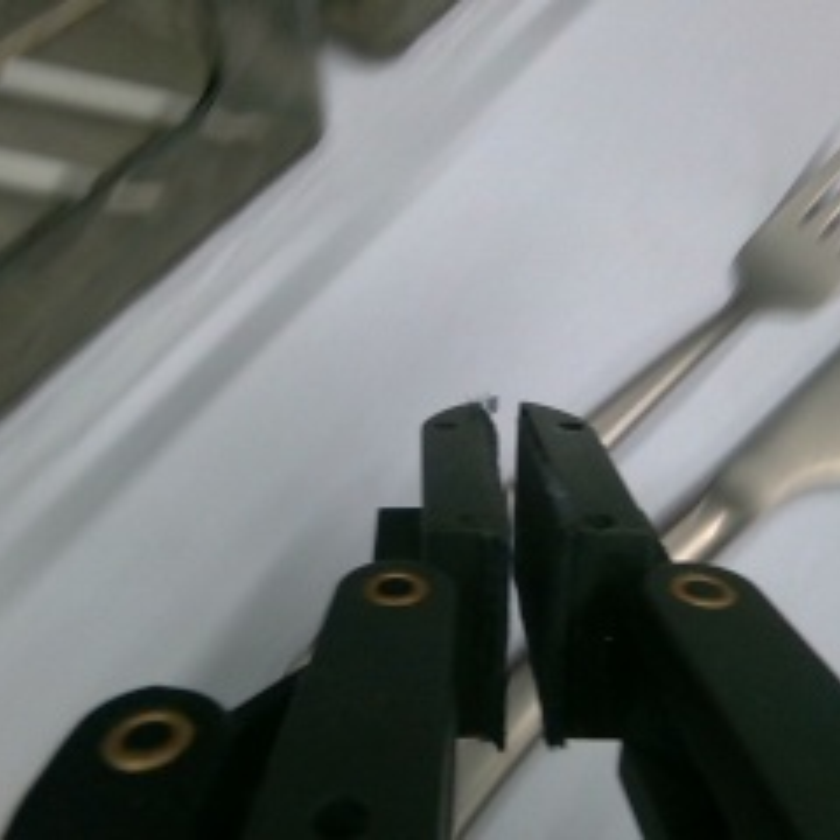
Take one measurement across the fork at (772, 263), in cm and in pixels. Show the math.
True size: about 2.1 cm
Opposite edges: (749, 242), (817, 303)
Apparent size = sqrt((817 - 749)^2 + (303 - 242)^2) = 91 px
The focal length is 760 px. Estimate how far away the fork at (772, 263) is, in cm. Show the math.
Depth = focal length * true size / apparent size = 760 * 2.1 / 91 = 17.5 cm
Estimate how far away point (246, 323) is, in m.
0.17
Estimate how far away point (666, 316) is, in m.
0.17
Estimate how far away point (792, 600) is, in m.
0.14
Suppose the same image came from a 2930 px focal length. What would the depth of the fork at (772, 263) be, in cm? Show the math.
Depth = focal length * true size / apparent size = 2930 * 2.1 / 91 = 67.6 cm
